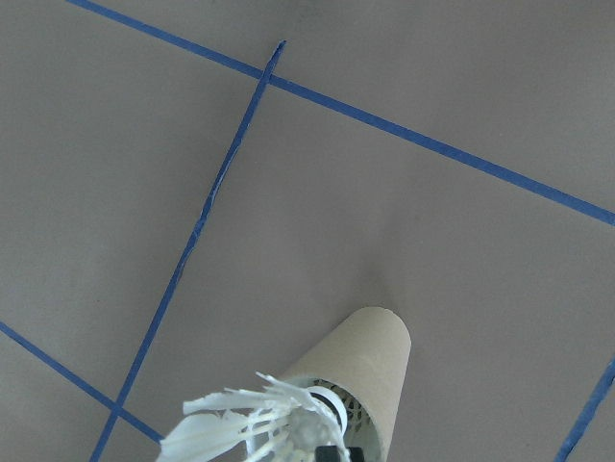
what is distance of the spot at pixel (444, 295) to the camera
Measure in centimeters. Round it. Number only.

41

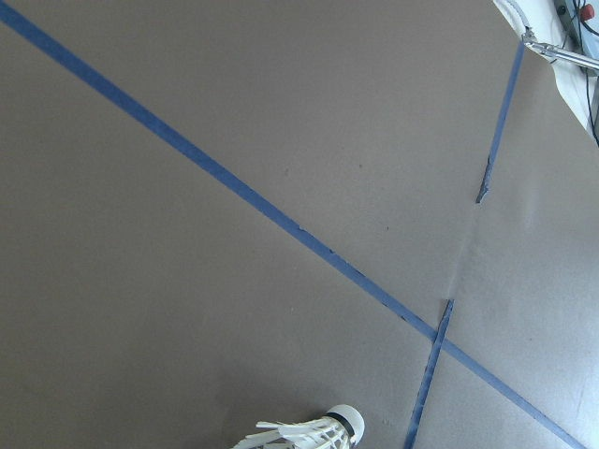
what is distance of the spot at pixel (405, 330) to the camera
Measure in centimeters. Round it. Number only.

36

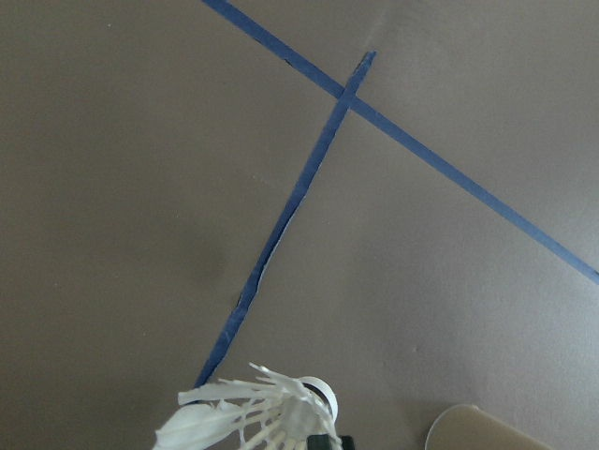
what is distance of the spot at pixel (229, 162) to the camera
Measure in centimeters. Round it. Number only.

28

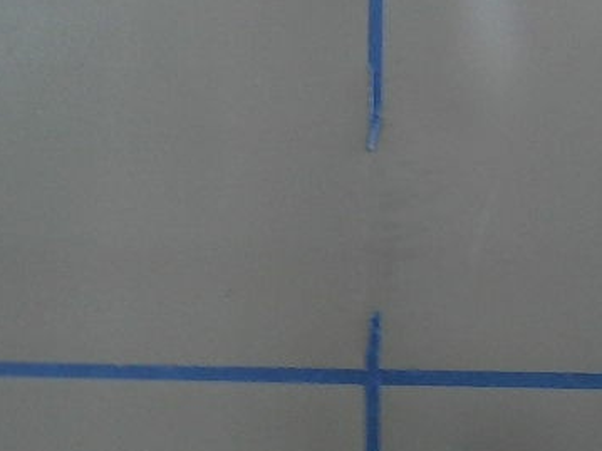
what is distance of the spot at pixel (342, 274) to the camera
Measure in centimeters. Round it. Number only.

51

